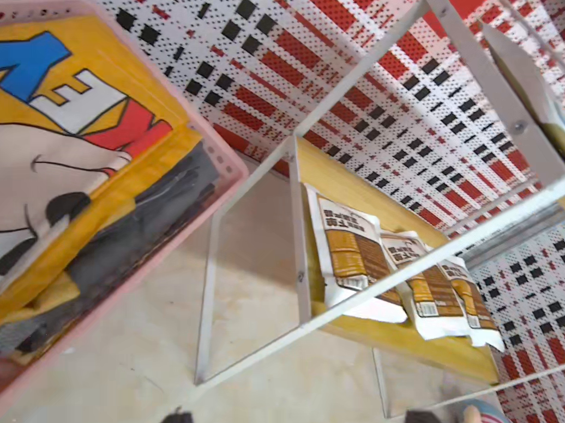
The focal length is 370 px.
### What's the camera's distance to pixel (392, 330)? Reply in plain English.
Pixel (392, 330) has a depth from the camera of 31.7 cm.

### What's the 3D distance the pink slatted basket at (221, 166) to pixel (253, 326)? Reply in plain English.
distance from the pink slatted basket at (221, 166) to pixel (253, 326) is roughly 18.2 cm

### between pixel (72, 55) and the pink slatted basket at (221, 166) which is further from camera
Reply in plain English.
When pixel (72, 55) and the pink slatted basket at (221, 166) are compared by camera distance, the farther is the pink slatted basket at (221, 166).

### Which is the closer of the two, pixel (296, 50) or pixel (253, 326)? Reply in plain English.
Between pixel (296, 50) and pixel (253, 326), the lens is nearest to pixel (253, 326).

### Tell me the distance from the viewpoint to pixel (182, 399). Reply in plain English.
Looking through the camera, pixel (182, 399) is about 33.8 cm away.

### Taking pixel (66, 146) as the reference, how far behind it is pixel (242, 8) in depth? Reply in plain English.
The depth of pixel (242, 8) exceeds that of pixel (66, 146) by 17.0 cm.

